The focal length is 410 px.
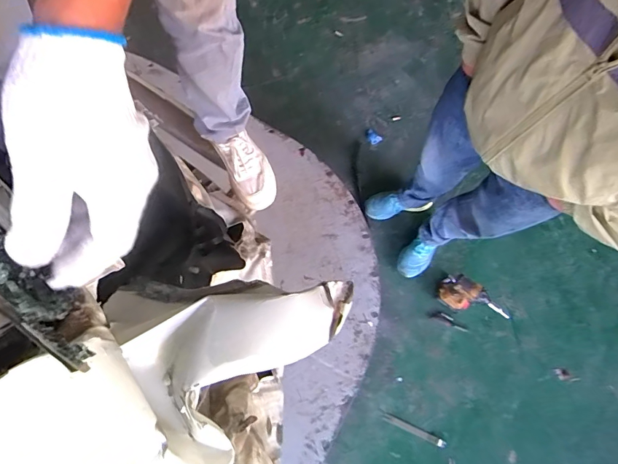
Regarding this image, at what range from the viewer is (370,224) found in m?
1.68

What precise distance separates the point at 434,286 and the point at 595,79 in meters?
1.14

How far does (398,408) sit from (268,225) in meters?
0.80

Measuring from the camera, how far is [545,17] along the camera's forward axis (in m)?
0.56

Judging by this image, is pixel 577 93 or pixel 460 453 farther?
pixel 460 453

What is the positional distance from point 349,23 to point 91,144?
1.97 metres

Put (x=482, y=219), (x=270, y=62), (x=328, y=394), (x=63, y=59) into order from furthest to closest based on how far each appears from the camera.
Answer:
(x=270, y=62) → (x=328, y=394) → (x=482, y=219) → (x=63, y=59)

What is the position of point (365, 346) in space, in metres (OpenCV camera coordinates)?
(0.190, 0.384, 1.384)

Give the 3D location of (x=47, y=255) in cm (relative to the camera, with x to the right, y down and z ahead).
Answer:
(-16.3, 1.5, 25.8)

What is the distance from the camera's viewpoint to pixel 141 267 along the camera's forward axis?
89.8 centimetres

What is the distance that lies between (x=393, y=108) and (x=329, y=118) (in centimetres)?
29.7

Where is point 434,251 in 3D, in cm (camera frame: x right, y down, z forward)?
(48.3, 7.4, 158.7)

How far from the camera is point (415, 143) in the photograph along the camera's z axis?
174.7 cm

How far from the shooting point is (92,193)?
251mm

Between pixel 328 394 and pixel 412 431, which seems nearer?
pixel 328 394

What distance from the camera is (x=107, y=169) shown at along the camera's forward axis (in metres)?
0.25

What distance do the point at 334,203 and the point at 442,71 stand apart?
902mm

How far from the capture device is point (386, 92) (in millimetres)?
1910

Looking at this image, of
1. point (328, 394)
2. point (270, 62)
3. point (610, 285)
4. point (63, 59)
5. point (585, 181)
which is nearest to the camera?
point (63, 59)

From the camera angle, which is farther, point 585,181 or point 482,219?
point 482,219

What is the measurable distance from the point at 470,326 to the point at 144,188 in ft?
5.01

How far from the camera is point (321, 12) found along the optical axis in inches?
78.24

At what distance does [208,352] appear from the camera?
0.37 metres
